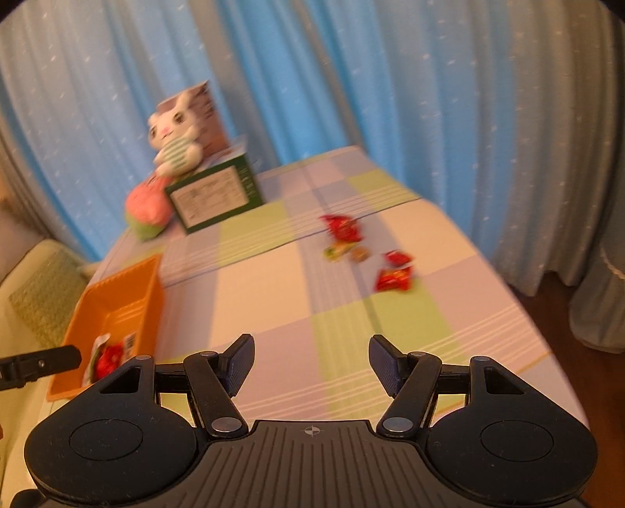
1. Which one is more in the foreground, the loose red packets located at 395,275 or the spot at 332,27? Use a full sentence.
Depth-wise, of the loose red packets located at 395,275 and the spot at 332,27, the nearer is the loose red packets located at 395,275.
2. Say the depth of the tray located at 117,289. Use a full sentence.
From the viewpoint of this photo, the tray located at 117,289 is 483 millimeters away.
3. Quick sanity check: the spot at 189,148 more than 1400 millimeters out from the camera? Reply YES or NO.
NO
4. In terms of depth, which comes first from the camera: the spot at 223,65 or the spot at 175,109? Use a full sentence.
The spot at 223,65 and the spot at 175,109 differ in depth, and the closer of them is the spot at 175,109.
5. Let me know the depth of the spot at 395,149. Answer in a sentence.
The distance between the camera and the spot at 395,149 comes out to 873 millimeters.
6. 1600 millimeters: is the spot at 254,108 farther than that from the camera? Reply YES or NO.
NO
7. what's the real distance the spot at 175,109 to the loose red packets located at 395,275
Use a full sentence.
Between the spot at 175,109 and the loose red packets located at 395,275, the distance is 585 millimeters.
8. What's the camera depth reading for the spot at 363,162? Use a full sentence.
The camera is separated from the spot at 363,162 by 683 millimeters.
